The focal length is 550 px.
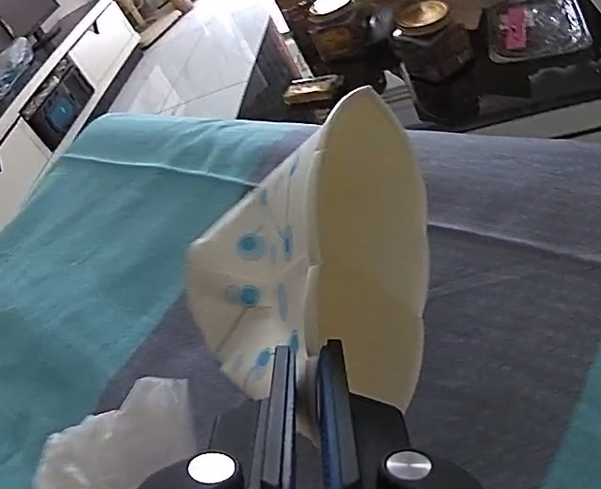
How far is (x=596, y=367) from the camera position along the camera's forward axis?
0.137 metres

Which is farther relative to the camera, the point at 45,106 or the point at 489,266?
the point at 45,106

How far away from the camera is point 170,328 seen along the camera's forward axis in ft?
0.746

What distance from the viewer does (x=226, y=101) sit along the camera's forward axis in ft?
6.543

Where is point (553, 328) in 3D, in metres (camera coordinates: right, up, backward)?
(0.075, -0.025, -0.149)

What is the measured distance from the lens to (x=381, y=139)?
0.480ft

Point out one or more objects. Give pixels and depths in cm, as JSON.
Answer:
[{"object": "crushed paper cup", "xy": [343, 261], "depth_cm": 13.4}]

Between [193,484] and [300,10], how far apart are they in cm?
100.3

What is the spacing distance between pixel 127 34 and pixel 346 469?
9.822ft

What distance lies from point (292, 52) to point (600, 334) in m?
0.995

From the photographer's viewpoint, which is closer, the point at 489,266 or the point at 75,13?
the point at 489,266

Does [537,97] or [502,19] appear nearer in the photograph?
[537,97]

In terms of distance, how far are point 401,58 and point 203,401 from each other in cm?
70.4

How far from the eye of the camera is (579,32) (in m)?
0.689

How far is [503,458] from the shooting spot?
13.6cm

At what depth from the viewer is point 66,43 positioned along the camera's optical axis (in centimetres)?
223.2

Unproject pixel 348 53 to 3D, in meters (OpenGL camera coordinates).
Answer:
(0.083, 0.329, -0.908)

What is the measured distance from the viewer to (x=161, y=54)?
8.756 feet
